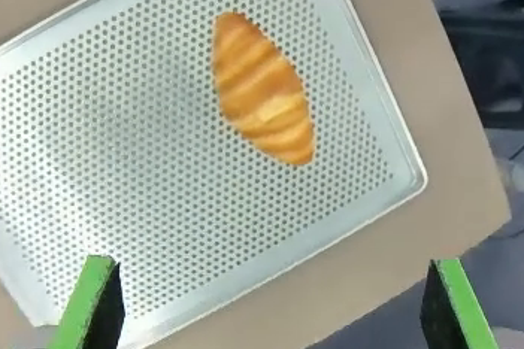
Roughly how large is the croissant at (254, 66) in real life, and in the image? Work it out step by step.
Real size ≈ 13.2 cm
Endpoints: (240, 13), (279, 161)
Size in the image = √((279 - 240)² + (161 - 13)²) = 153 px
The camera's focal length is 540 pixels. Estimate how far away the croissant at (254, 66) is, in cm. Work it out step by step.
Depth = focal length · real size / size in the image = 540 · 13.2 / 153 = 46.6 cm
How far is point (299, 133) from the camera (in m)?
0.46
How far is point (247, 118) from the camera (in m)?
0.44
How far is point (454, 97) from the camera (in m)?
0.53
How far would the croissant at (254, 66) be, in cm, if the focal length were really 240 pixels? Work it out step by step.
Depth = focal length · real size / size in the image = 240 · 13.2 / 153 = 20.7 cm
